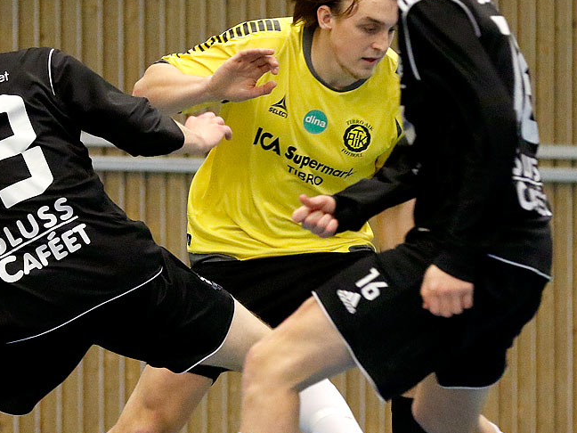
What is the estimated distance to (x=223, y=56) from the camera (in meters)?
9.94

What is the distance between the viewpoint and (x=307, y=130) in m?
9.87

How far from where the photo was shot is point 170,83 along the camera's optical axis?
952 cm

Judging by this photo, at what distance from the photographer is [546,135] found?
61.2 ft

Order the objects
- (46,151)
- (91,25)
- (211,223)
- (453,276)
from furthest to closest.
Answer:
1. (91,25)
2. (211,223)
3. (46,151)
4. (453,276)

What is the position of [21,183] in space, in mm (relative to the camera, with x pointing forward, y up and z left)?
(8400, 83, 683)

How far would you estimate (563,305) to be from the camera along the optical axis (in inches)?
733

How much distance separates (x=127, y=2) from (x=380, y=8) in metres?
7.92

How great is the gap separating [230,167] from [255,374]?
109 inches

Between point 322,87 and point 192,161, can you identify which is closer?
point 322,87

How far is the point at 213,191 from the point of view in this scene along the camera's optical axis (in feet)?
33.3

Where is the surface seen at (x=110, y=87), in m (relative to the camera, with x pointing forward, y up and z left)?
(8.69, 0.34, 0.47)

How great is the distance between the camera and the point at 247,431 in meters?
7.29

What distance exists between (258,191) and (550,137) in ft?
28.9

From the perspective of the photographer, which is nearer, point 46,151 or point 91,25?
point 46,151

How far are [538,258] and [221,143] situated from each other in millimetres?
3049

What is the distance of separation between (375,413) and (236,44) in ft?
25.9

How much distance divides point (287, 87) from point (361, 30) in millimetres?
388

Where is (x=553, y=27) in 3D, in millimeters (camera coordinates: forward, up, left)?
(18682, 1078, -1509)

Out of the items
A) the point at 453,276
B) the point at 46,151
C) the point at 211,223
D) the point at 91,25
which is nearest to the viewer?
the point at 453,276

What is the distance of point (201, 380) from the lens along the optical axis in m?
9.53

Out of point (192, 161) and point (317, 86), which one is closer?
point (317, 86)

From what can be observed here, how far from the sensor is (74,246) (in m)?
8.40
